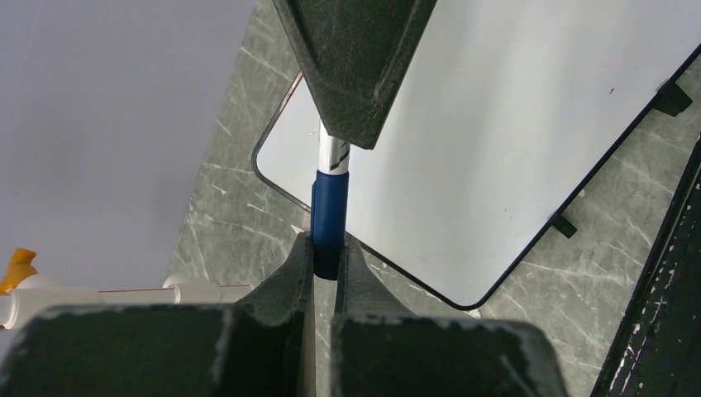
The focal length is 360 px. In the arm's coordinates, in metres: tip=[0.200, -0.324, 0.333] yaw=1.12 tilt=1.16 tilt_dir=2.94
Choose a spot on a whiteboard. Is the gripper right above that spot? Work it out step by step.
Whiteboard: pixel (536, 74)
Where the gripper would land: (472, 263)
Error right in the image: about 0.080 m
Error up in the image: about 0.174 m
Image right, in the arm's axes = (cos(yaw), sin(yaw)) = (cos(1.12), sin(1.12)) = (0.436, 0.900)
Image up, in the arm's axes = (-sin(yaw), cos(yaw)) = (-0.900, 0.436)
Move = error right * image right + error up * image up = 0.080 * (0.436, 0.900) + 0.174 * (-0.900, 0.436) = (-0.122, 0.148) m
Target = tip + move = (0.200, -0.324) + (-0.122, 0.148) = (0.078, -0.176) m
Length of the move = sqrt((-0.122)^2 + 0.148^2) = 0.192 m
Lined up (within 0.02 m)? 0.192 >= 0.02, so no
